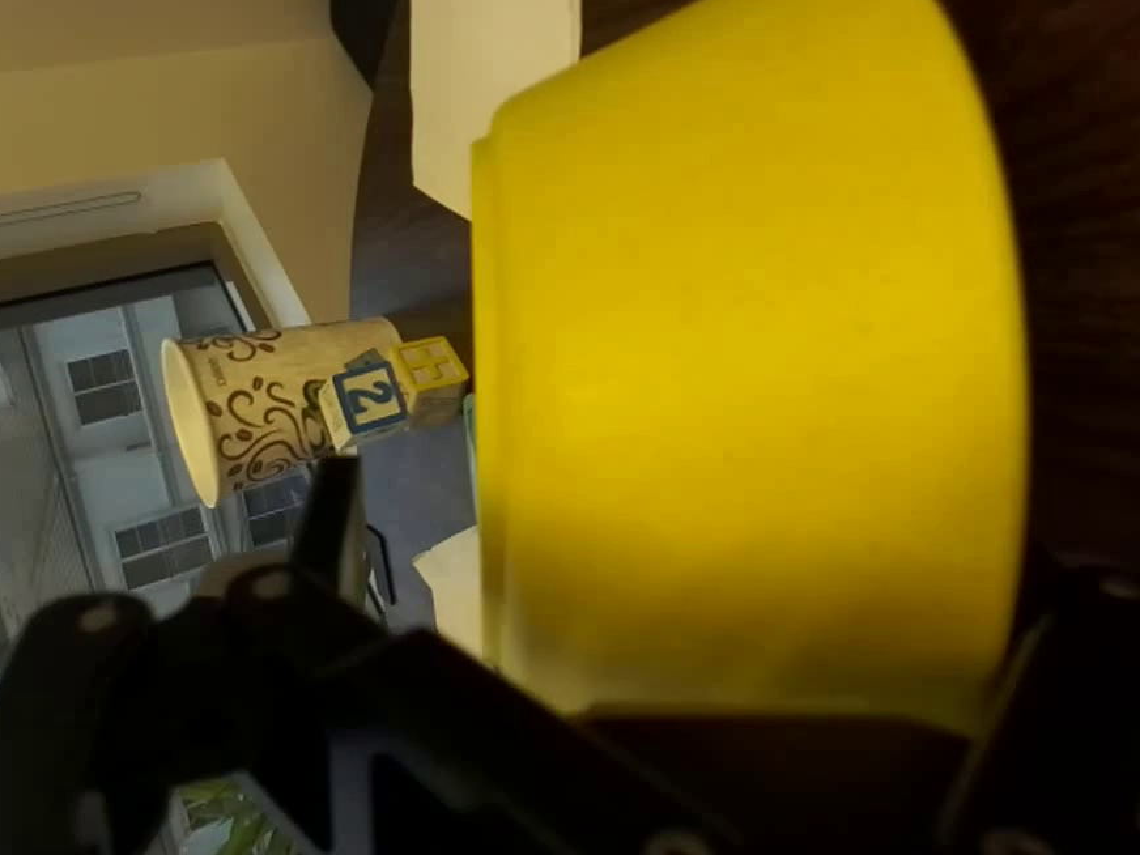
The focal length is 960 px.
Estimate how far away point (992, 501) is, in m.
0.118
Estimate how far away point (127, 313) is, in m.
1.578
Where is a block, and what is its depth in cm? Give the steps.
Pixel: (362, 408)
Edges: (324, 416), (401, 390)
Size in pixels = √((401 − 324)² + (416 − 390)²) = 81 px
Real size ≈ 3.8 cm
Distance from the camera = focal length × real size / size in pixels = 960 × 3.8 / 81 = 45.0 cm
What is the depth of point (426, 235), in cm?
45.0
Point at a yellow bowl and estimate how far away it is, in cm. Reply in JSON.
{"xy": [752, 402], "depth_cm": 12.8}
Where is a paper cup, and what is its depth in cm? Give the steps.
Pixel: (241, 379)
Edges: (278, 330), (292, 467)
Size in pixels = √((292 − 278)² + (467 − 330)²) = 138 px
Real size ≈ 7.0 cm
Distance from the camera = focal length × real size / size in pixels = 960 × 7.0 / 138 = 48.7 cm
